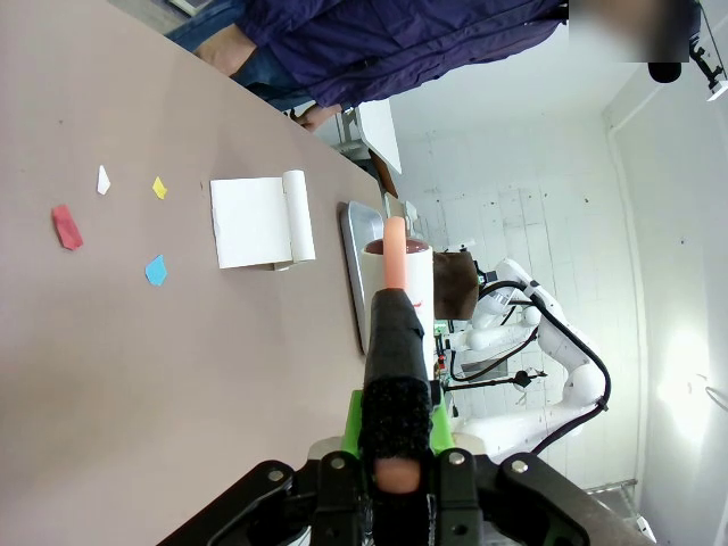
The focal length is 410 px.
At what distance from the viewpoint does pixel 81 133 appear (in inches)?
10.58

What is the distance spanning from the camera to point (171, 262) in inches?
14.61

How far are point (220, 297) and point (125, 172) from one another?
177 millimetres

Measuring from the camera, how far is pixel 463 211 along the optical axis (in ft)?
13.81

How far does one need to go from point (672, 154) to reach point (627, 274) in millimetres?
1452

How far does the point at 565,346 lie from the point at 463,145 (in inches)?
141.96

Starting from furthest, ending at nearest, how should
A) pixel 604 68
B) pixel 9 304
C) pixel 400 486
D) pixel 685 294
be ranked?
1. pixel 604 68
2. pixel 685 294
3. pixel 9 304
4. pixel 400 486

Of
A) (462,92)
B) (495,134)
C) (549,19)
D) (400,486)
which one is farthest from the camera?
(495,134)

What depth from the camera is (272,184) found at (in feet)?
1.55

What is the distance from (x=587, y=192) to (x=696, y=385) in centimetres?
221.9

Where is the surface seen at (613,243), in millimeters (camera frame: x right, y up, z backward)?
(2533, 363, -3673)

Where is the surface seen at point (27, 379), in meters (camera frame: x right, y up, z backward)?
(-0.224, -0.066, -0.205)

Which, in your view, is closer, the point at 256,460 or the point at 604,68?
the point at 256,460

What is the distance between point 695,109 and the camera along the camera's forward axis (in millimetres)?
2054

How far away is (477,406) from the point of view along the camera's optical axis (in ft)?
12.94

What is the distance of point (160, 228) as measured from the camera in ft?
1.19

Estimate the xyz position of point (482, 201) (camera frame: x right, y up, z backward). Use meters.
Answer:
(1.237, 0.811, -4.148)

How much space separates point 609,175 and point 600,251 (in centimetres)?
81.5

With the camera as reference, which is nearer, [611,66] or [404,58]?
[404,58]

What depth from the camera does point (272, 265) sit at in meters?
0.57

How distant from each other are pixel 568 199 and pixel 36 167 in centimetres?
438.6

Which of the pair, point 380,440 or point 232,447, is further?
point 232,447

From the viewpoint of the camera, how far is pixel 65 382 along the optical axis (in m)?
0.23
